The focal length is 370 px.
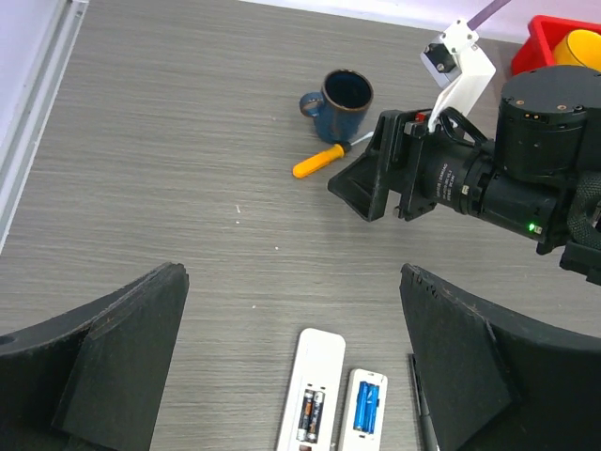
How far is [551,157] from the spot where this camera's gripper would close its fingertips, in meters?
0.186

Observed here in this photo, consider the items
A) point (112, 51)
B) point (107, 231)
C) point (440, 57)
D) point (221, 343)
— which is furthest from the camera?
point (112, 51)

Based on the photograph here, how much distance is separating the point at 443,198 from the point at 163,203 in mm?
308

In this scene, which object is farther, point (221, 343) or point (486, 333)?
point (221, 343)

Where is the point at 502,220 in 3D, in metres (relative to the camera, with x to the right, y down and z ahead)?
(0.151, -0.005, 0.275)

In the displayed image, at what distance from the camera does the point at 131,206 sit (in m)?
0.426

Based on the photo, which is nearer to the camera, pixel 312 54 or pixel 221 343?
pixel 221 343

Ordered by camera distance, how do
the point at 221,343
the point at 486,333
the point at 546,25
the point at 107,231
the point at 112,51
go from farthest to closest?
the point at 546,25 → the point at 112,51 → the point at 107,231 → the point at 221,343 → the point at 486,333

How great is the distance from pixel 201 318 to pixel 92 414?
321 millimetres

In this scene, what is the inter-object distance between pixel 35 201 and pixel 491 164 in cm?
46.5

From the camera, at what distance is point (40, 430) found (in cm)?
6.7

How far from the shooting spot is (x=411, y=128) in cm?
29.2

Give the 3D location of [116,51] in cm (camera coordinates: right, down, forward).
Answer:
(-25.6, -24.4, 50.6)

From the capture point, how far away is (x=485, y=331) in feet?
0.270

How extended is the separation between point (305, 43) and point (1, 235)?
0.471 metres

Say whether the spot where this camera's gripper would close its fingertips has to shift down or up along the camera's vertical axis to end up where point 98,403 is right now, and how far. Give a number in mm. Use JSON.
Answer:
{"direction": "down", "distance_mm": 22}

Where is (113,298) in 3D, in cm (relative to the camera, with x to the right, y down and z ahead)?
(-5.3, 2.0, 10.2)

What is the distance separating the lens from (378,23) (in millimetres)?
604

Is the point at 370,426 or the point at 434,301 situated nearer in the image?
the point at 434,301

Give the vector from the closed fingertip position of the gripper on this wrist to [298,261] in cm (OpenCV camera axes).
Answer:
(0.0, 2.1, 28.1)

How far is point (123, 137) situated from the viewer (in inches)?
18.04

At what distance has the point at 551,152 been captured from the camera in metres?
0.223

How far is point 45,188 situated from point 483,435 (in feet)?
1.587

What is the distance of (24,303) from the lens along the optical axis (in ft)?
1.217

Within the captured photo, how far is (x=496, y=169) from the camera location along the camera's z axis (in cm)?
27.1

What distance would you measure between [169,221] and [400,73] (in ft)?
1.342

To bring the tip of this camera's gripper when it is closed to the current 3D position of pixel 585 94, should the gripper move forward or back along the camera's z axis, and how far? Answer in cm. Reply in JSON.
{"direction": "forward", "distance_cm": 5.8}
